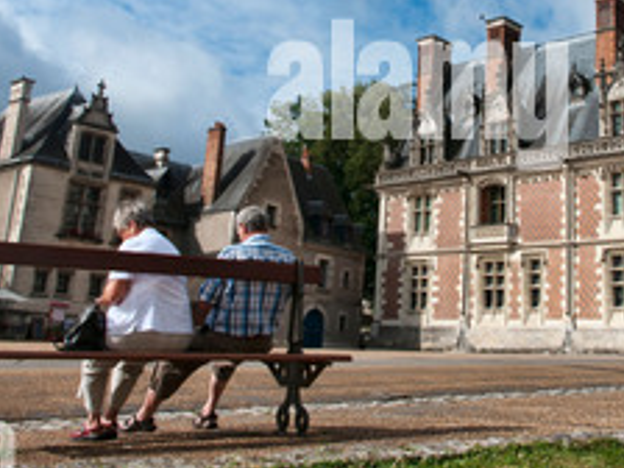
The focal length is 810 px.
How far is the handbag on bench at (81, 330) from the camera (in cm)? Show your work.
Edge pixels: (57, 344), (104, 344)
Real size: about 27.7 cm
Apparent size = 104 - 57 = 47 px
Depth = focal length * real size / apparent size = 810 * 27.7 / 47 = 477.4 cm
